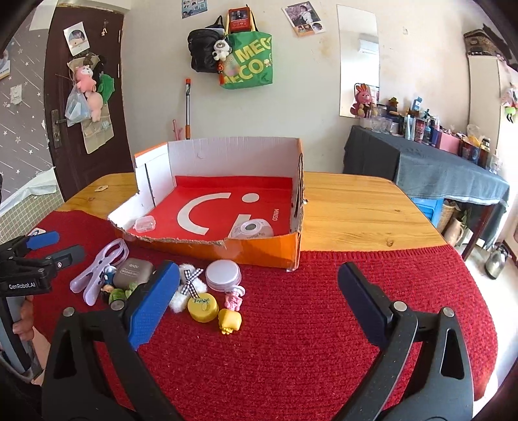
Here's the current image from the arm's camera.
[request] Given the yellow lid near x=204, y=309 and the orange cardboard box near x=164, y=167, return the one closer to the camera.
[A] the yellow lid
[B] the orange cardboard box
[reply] [A]
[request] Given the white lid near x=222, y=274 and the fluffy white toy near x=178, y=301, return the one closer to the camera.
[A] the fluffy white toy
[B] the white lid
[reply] [A]
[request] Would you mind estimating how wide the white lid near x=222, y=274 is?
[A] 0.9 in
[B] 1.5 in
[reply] [B]
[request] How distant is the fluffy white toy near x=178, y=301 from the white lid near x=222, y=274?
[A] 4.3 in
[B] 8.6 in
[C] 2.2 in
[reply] [C]
